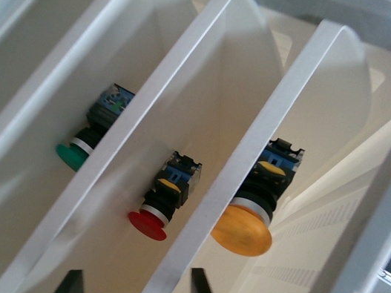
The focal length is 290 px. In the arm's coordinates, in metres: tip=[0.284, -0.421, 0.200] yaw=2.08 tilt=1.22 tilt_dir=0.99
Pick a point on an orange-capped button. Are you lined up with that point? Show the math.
Orange-capped button: pixel (243, 228)
Spot straight below the gripper: (10, 177)
Gap right in the image ≈ 0.054 m
Gap up in the image ≈ 0.023 m (measured in the arm's xy plane; from this camera angle, the point appears below the landing spot)
Image right, in the arm's axes = (cos(yaw), sin(yaw)) = (cos(2.08), sin(2.08)) = (-0.487, 0.873)
Image up, in the arm's axes = (-sin(yaw), cos(yaw)) = (-0.873, -0.487)
Move = gap right × image right + gap up × image up = 0.054 × (-0.487, 0.873) + 0.023 × (-0.873, -0.487) = (-0.046, 0.036) m
New position = tip + move = (0.284, -0.421) + (-0.046, 0.036) = (0.238, -0.385) m
Distance to move = √((-0.046)² + 0.036²) = 0.058 m
Lined up (within 0.02 m)? 0.058 ≥ 0.02, so no
